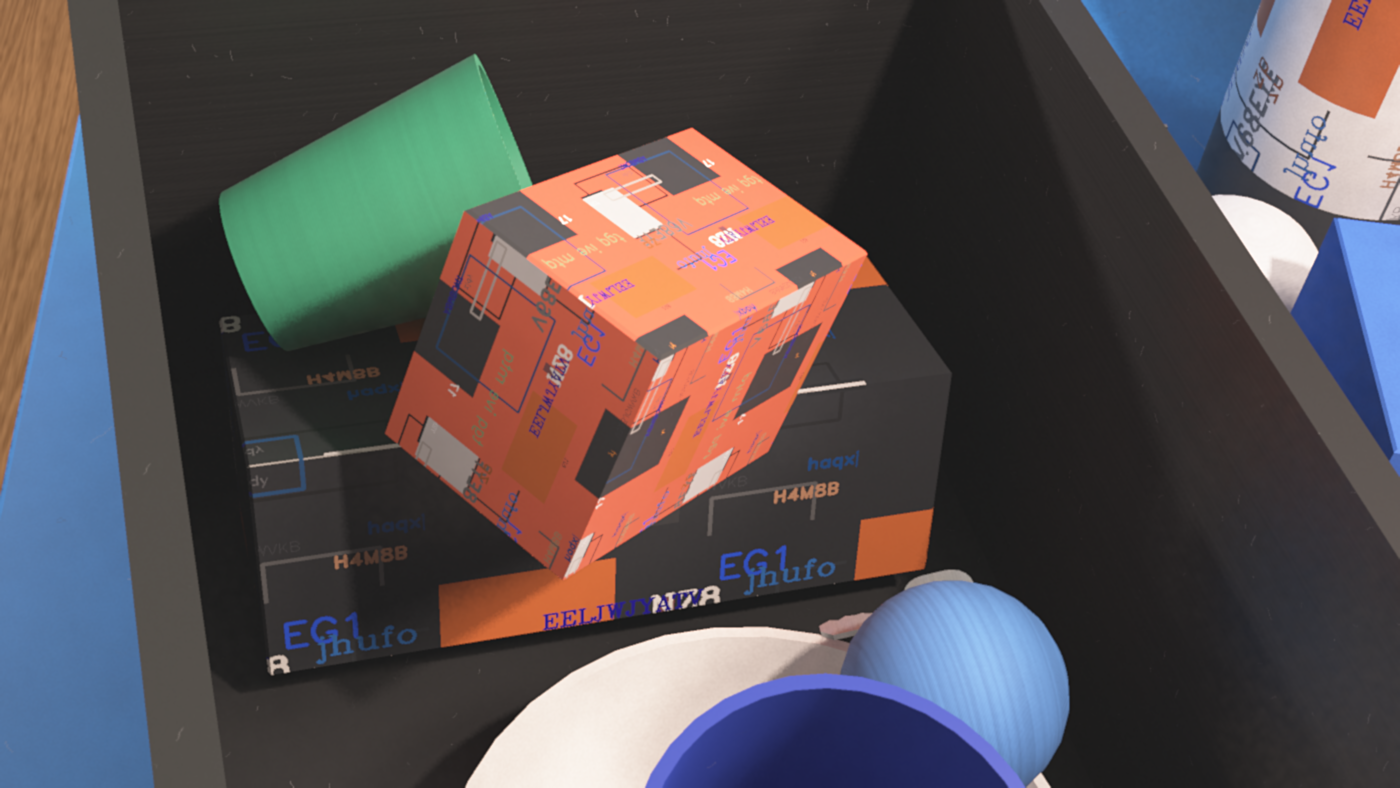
The box at pixel (618, 343): more than 60 centimetres from the lens or not? Return a boolean.
false

What's the range from the camera to the cup at pixel (371, 210), in cm?
Estimated at 50.0 centimetres.

What is the depth value of the ball at pixel (971, 665), in cm?
Approximately 46.1 centimetres.

Which is nearest the camera out of the surface at (1194, 117) and the surface at (10, 308)?
The surface at (1194, 117) is the nearer one.

camera to the surface at (133, 672) distance pls
Measure in cm.
It's roughly 54.9 centimetres from the lens.

Please tell me the depth of the surface at (695, 171) as seen from the camera. Measure in cm.
Somewhere near 49.5 centimetres.

